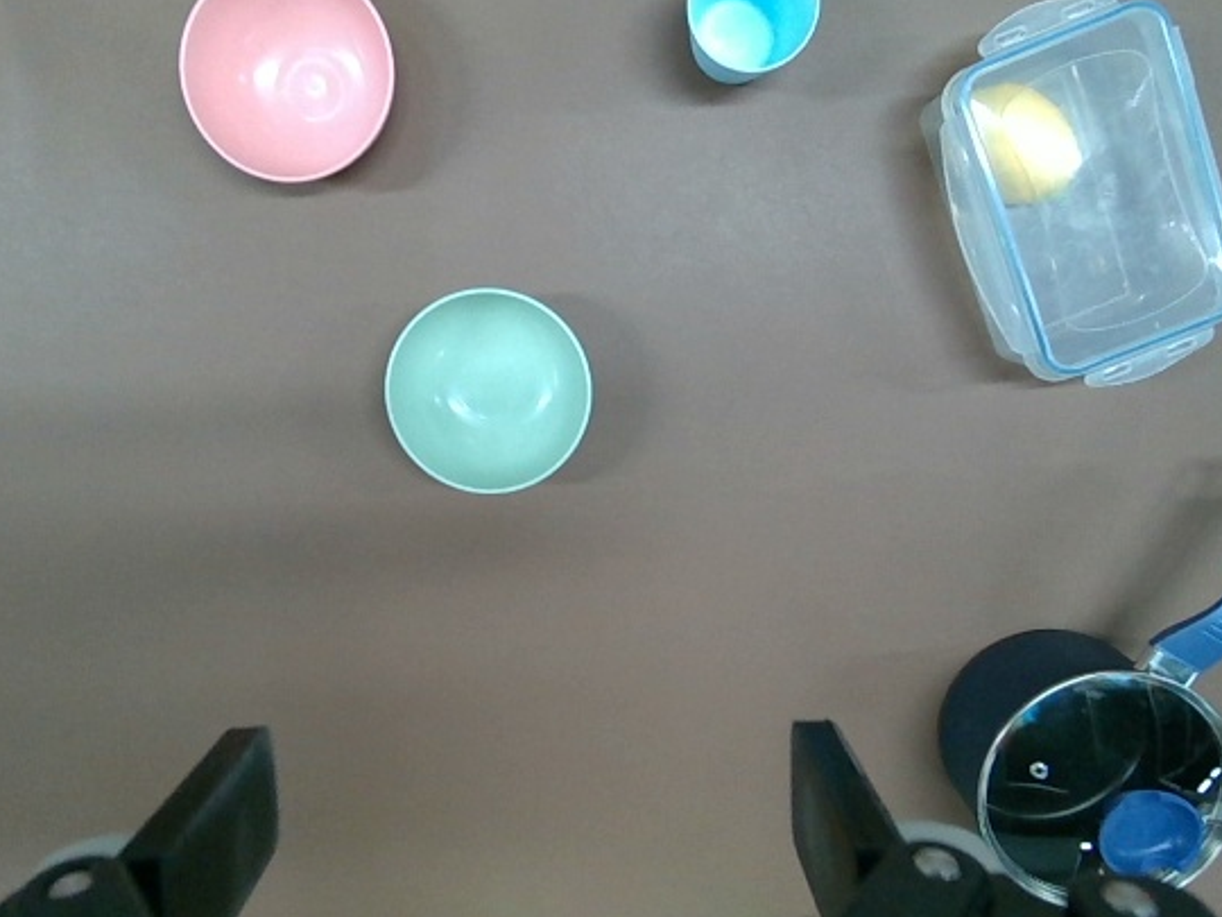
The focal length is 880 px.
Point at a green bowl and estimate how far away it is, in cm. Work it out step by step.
Position in the image: (489, 388)
Edge pixels: (385, 390), (591, 390)
Size in the image = 591 - 385 = 206 px
True size ≈ 13.9 cm
Distance = focal length * true size / size in the image = 880 * 13.9 / 206 = 59.4 cm
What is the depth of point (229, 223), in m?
0.604
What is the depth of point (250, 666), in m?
0.654
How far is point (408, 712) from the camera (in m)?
0.657
